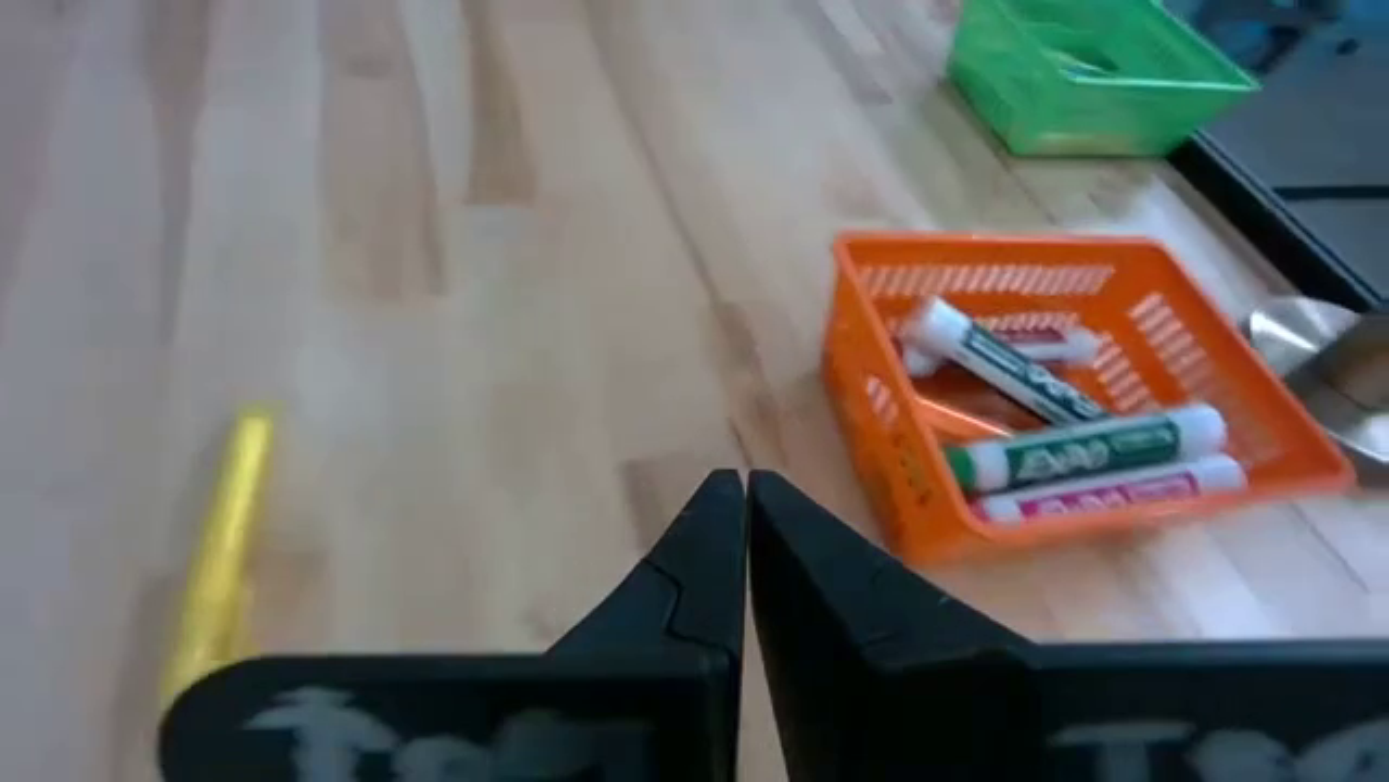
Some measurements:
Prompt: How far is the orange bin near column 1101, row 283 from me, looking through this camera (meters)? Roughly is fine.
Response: 0.29 m

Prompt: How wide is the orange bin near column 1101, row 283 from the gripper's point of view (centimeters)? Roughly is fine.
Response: 15 cm

